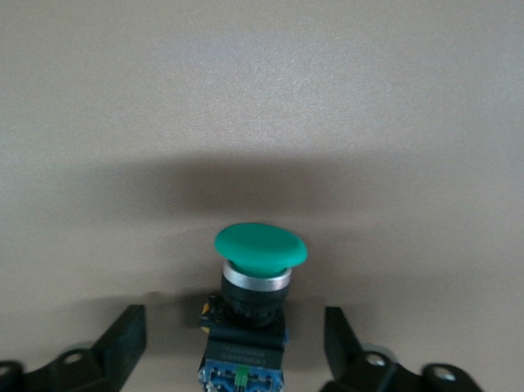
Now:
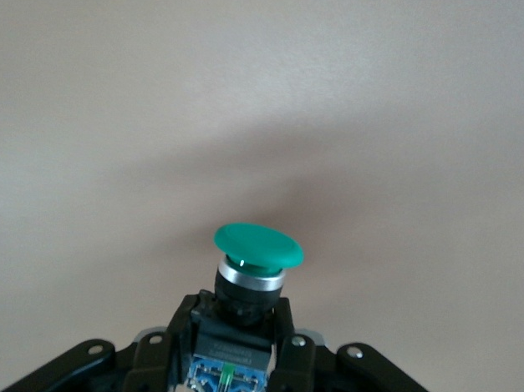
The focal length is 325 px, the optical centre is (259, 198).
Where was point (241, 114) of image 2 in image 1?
[124, 29]
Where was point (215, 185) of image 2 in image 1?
[53, 161]
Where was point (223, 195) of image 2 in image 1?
[66, 184]
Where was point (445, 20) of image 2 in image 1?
out of view
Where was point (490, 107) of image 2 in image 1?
out of view
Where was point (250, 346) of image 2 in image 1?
moved
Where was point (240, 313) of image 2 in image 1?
moved
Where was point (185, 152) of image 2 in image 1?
[2, 83]
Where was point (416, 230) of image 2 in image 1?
[422, 317]
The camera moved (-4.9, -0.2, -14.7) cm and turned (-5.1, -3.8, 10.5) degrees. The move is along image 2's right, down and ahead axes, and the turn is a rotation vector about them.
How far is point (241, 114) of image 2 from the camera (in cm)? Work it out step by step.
Match in image 1: (124, 29)
Lens distortion: small
Without the rotation = (124, 29) rotated by (5.1, 3.8, -10.5) degrees = (111, 23)
Shift in x = 111 - 241 = -130 px
Pixels from centre = 111 - 259 = -148 px
Depth = (focal length * move right - pixels from centre * move ahead) / shift = (325 * (-4.9) - (-148) * (-14.7)) / (-130) = (-1592.5 - 2175.6) / (-130) = -3768.1 / (-130) = 29.0 cm
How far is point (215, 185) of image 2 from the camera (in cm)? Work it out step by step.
Match in image 1: (53, 161)
Lens distortion: small
Without the rotation = (53, 161) rotated by (5.1, 3.8, -10.5) degrees = (75, 169)
Shift in x = 75 - 215 = -140 px
Pixels from centre = 75 - 259 = -184 px
Depth = (focal length * move right - pixels from centre * move ahead) / shift = (325 * (-4.9) - (-184) * (-14.7)) / (-140) = (-1592.5 - 2704.8) / (-140) = -4297.3 / (-140) = 30.7 cm
